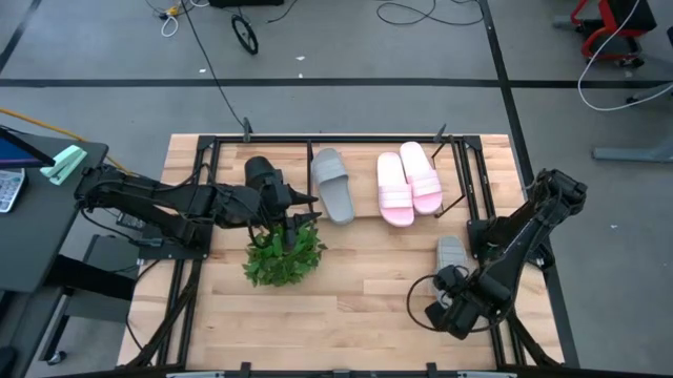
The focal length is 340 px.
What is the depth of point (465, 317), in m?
0.660
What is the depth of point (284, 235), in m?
0.674
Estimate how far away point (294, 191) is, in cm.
73.5
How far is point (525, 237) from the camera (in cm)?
63.6
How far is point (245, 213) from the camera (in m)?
0.597
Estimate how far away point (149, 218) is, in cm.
81.7
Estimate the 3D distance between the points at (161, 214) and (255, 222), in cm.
32.3
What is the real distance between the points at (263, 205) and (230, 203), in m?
0.099
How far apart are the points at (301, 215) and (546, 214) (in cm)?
47.8
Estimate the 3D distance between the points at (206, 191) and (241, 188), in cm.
9.7
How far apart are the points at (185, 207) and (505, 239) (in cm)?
77.9
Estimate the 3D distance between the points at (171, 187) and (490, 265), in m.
0.638
